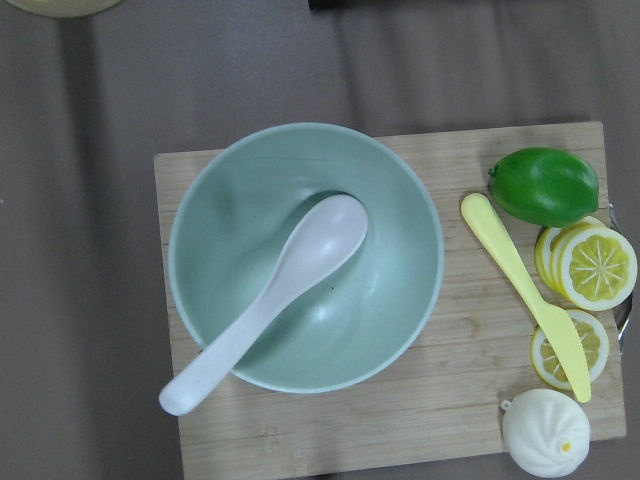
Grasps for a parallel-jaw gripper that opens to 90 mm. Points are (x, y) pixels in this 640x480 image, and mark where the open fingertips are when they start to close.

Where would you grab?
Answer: [[523, 134], [544, 244]]

